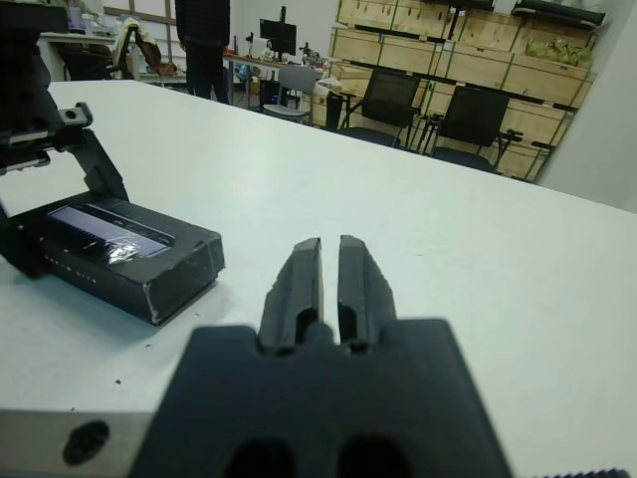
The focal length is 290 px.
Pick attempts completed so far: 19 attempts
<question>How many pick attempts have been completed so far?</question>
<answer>19 attempts</answer>
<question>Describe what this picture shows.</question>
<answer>A gripper points out over a large table where another robotic gripper is at a dark box on the left, with chairs, wooden crates, a desk and a standing person in the background.</answer>
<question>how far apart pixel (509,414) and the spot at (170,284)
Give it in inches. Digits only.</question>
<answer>7.3</answer>
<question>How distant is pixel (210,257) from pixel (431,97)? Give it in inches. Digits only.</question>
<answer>121.2</answer>
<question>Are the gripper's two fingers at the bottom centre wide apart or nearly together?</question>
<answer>The two fingers are nearly together, with only a narrow gap between them.</answer>
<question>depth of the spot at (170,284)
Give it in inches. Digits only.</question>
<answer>6.1</answer>
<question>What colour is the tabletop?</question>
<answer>White</answer>
